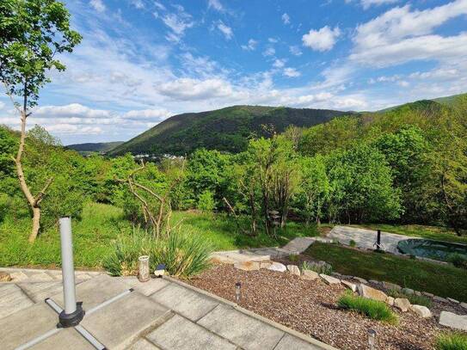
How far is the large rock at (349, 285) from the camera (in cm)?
538.9
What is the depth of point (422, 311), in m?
4.406
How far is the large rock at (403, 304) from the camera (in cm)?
455.5
